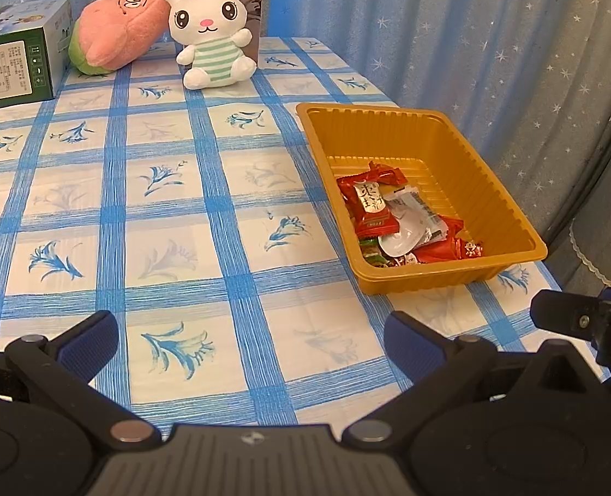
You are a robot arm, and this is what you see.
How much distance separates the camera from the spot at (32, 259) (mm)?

337mm

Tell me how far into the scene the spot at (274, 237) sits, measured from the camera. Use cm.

41.4cm

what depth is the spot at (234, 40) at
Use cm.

56.8cm

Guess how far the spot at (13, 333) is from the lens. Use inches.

11.1in

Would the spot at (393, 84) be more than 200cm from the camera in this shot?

no

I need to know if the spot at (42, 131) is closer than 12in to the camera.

no

